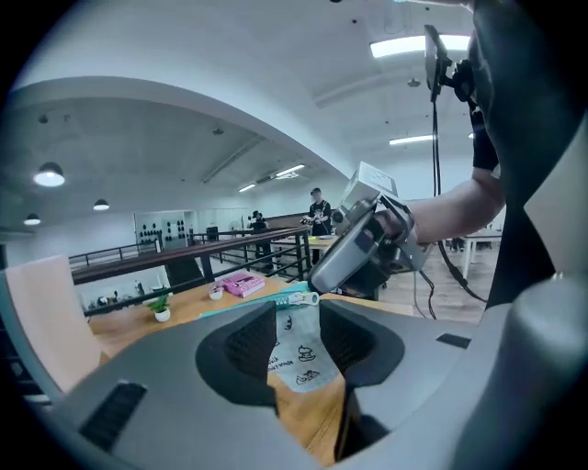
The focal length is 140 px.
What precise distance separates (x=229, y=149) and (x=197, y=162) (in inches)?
46.73

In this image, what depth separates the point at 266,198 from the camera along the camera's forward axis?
18.689 feet

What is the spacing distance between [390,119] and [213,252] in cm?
433.0

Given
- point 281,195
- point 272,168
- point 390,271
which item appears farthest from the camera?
point 281,195

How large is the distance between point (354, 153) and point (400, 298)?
4278 millimetres

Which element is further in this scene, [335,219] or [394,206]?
[335,219]

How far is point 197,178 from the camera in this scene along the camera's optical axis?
435.5 centimetres

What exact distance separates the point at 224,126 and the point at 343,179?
311.3 centimetres

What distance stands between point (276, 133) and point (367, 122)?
2.797m

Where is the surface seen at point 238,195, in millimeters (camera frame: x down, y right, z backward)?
(-1583, -2359, -5453)

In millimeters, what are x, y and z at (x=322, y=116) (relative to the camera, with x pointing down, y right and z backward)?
(-2387, 548, -2284)

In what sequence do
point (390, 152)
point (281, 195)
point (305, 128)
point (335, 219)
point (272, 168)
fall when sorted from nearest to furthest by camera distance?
point (335, 219)
point (305, 128)
point (390, 152)
point (272, 168)
point (281, 195)

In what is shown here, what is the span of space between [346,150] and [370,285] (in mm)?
4331

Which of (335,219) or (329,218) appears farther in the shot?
(329,218)

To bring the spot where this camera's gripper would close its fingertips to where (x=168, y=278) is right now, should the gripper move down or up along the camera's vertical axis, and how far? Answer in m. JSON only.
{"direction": "down", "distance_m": 1.059}

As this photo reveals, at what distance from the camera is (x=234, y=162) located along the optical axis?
3.950m

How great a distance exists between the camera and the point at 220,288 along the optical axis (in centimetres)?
56.9

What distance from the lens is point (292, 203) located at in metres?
5.305

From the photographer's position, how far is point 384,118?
2.378 metres

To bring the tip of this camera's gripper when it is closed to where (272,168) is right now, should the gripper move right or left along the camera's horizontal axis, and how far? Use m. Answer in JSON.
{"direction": "left", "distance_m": 0.831}

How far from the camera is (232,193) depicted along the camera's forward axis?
530.3 centimetres

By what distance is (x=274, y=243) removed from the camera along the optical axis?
2.223 metres

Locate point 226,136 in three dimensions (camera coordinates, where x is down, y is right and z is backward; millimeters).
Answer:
(-2280, -1596, -2653)

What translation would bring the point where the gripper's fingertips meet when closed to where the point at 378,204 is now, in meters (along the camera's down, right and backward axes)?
(-0.089, 0.091, -0.039)

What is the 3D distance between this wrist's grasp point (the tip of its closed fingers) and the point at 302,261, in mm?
1822

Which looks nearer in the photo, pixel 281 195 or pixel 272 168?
pixel 272 168

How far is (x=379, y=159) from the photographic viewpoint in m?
3.627
